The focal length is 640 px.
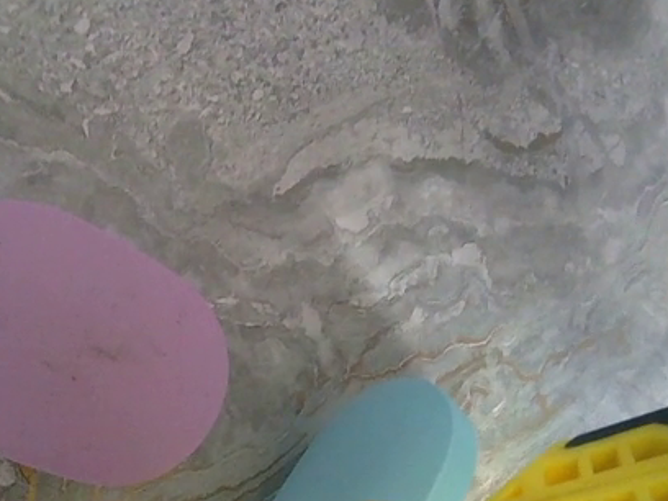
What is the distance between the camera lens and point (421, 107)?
0.191m

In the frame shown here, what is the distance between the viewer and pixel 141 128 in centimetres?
14.0

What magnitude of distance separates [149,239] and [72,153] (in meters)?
0.024

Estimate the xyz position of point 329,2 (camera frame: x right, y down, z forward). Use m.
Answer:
(-0.001, -0.065, 0.174)

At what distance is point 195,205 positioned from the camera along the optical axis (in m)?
0.146

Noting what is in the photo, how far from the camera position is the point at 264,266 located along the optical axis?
0.510 feet

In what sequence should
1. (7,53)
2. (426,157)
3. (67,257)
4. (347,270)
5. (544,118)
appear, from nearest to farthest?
(67,257), (7,53), (347,270), (426,157), (544,118)

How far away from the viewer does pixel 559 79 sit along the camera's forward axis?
231 millimetres

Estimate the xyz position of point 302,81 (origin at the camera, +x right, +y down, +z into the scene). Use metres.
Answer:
(-0.008, -0.043, 0.166)

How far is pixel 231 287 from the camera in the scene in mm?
150

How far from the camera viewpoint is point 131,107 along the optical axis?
0.139m

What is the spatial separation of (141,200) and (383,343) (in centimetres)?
7.6

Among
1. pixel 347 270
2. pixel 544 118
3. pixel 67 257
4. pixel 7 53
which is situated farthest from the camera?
pixel 544 118

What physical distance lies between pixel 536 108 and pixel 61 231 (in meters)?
0.169

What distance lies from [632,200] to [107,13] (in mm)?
203

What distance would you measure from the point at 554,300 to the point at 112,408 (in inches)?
6.36

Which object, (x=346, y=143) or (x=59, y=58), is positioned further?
(x=346, y=143)

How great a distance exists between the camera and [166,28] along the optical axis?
145 mm

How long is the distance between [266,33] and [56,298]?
0.090 meters

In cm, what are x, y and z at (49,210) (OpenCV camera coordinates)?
(-4.7, -0.7, 10.4)

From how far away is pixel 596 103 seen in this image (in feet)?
0.800

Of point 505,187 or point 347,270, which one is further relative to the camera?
point 505,187

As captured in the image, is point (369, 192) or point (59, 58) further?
point (369, 192)
